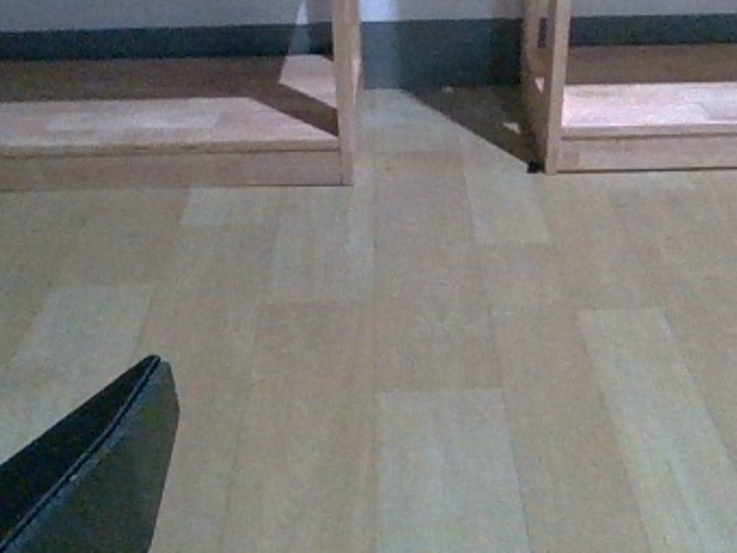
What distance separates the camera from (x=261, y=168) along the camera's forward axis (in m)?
1.166

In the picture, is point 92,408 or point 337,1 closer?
point 92,408

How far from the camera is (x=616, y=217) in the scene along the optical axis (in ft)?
3.548

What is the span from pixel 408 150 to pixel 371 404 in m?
0.520

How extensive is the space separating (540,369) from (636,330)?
123 millimetres

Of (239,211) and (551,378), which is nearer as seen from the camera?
(551,378)

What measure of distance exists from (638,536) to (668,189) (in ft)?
1.900

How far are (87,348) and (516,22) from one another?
82.2 cm

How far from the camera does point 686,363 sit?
33.55 inches

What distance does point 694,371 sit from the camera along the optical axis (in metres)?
0.840

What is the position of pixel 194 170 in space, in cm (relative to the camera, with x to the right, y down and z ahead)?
(-23.1, -14.3, 117.1)

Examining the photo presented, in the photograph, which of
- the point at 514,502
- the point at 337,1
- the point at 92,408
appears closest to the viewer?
the point at 92,408

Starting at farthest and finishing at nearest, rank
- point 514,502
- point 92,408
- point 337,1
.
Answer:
point 337,1
point 514,502
point 92,408

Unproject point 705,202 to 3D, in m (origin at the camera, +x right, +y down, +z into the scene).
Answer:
(0.444, -0.096, 1.102)

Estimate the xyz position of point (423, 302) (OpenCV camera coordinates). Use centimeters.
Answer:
(6.2, 2.8, 95.3)

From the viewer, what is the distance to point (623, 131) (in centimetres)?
114.7

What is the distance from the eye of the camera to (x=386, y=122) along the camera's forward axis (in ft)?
4.349

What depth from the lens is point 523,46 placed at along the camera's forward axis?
4.350 feet

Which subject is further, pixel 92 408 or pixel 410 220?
pixel 410 220

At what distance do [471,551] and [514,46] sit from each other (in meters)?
0.906

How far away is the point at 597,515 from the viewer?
0.710m

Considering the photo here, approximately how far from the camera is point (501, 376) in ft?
2.795

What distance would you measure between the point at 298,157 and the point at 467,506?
0.581 meters
